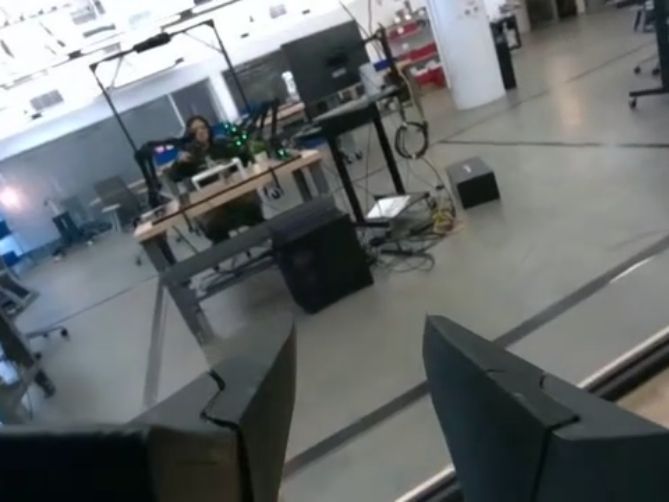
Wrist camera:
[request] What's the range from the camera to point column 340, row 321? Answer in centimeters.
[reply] 257.5
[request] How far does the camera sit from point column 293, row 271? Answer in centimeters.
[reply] 259.0
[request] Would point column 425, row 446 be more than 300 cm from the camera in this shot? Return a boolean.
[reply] false
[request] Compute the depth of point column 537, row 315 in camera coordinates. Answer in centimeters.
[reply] 200.8
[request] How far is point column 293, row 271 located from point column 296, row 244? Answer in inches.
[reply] 6.3
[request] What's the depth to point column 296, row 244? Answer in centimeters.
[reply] 254.4
